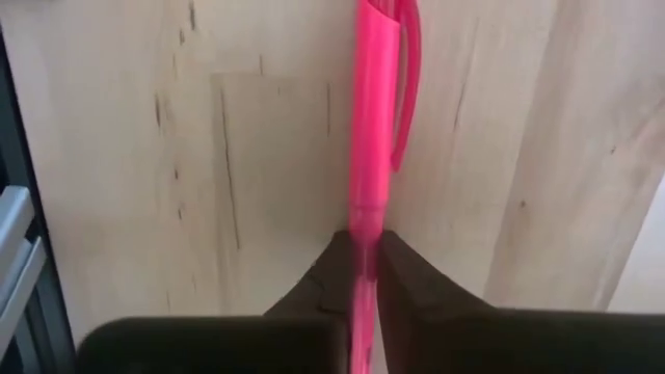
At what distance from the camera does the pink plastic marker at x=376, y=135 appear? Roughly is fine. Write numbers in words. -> Nine centimetres.
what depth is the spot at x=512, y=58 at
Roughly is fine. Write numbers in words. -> Nine centimetres.
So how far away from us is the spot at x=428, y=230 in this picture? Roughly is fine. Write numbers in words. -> Eleven centimetres.
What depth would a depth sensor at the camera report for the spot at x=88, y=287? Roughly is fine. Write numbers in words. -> Twelve centimetres.
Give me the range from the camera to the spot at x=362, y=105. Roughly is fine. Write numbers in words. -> Nine centimetres.
